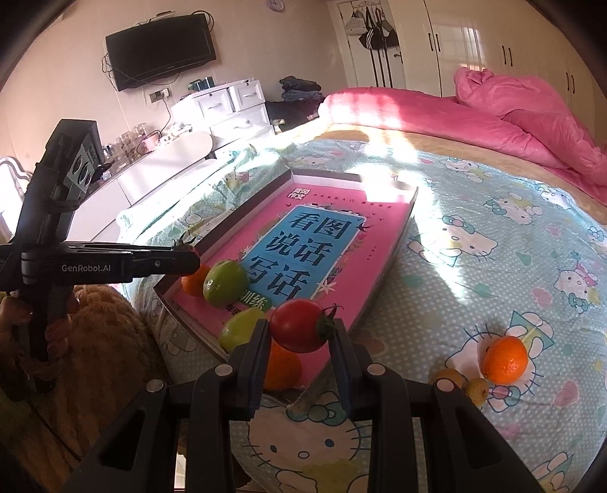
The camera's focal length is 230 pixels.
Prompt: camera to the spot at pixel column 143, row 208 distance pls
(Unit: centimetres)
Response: 53.0 cm

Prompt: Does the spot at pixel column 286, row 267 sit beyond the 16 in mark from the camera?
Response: no

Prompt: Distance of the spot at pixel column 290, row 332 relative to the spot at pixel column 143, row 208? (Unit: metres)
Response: 0.638 m

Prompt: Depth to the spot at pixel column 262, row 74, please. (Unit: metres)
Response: 1.533 m

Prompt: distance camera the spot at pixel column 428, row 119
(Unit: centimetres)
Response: 53.0 cm

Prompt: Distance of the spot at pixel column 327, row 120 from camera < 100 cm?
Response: yes

